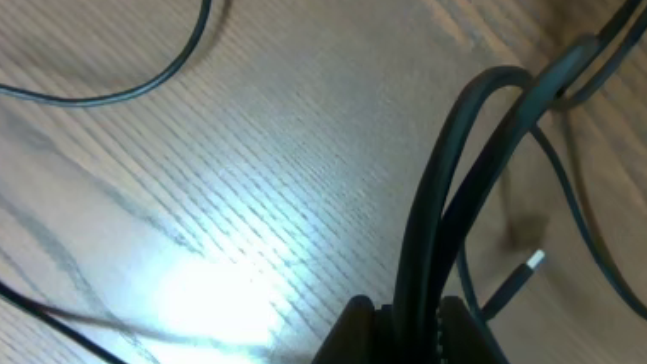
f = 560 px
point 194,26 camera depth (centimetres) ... 30.8
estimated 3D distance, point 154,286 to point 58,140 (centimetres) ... 9.7
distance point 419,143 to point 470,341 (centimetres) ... 23.0
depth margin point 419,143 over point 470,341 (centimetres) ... 22.3
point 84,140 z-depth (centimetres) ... 32.8
